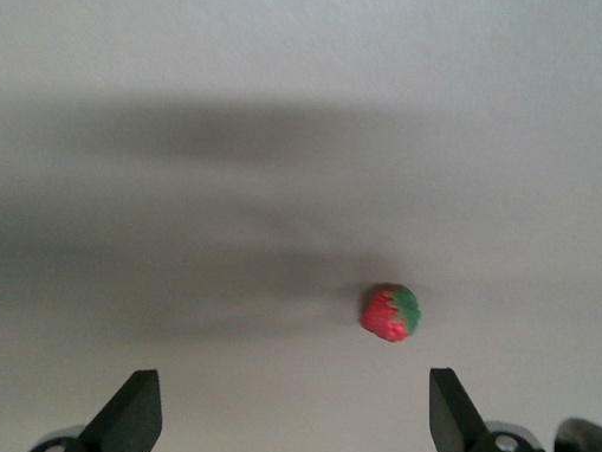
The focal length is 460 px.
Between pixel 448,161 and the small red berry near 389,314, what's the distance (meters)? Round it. ~0.10 meters
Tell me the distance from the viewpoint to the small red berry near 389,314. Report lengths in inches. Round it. ~11 inches
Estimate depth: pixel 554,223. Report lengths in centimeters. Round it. ~27 centimeters
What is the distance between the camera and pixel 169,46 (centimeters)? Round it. ~24 centimeters
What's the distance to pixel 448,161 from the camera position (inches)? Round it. ~10 inches
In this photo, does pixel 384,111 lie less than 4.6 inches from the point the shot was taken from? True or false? false
